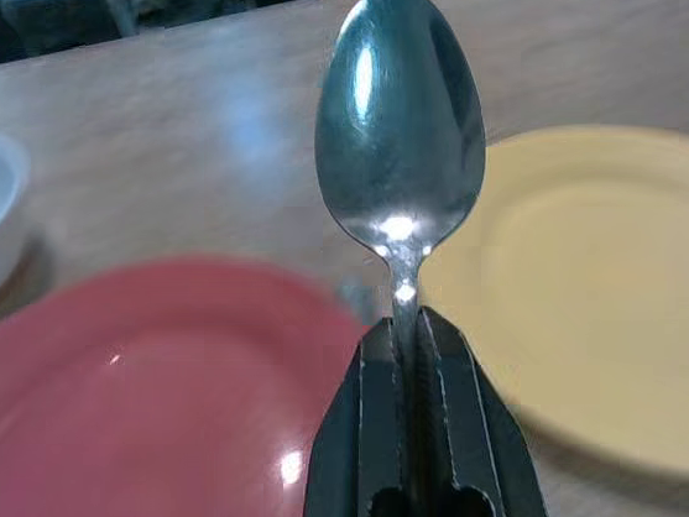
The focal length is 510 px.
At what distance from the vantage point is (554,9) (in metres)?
0.449

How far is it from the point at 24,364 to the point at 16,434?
0.029 meters

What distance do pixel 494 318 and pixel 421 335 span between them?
0.113m

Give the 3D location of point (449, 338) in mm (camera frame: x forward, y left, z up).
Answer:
(92, -19, -15)

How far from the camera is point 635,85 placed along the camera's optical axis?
33.8 centimetres

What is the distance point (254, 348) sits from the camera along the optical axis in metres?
0.204

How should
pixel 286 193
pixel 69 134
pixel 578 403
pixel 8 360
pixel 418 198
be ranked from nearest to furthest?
pixel 418 198 < pixel 578 403 < pixel 8 360 < pixel 286 193 < pixel 69 134

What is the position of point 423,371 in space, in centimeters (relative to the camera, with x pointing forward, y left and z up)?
(8.1, -1.3, -1.8)

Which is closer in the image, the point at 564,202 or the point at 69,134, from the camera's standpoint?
the point at 564,202

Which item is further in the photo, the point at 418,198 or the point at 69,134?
the point at 69,134

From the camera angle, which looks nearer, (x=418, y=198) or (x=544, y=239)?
(x=418, y=198)

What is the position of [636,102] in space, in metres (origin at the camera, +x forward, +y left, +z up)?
(0.321, -0.191, 0.102)

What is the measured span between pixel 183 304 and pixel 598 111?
0.909ft

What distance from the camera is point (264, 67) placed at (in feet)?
1.395

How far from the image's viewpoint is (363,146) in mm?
109

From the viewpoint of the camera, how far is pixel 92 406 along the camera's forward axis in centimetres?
20.1

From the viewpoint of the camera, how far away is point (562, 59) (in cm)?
37.8

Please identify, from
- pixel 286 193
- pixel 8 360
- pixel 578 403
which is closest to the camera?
pixel 578 403

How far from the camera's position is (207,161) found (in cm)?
33.3

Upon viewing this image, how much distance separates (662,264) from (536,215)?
0.191ft

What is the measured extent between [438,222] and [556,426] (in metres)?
0.092

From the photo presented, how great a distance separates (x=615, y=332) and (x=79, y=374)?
21.5 cm

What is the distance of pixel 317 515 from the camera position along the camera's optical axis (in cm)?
6.6
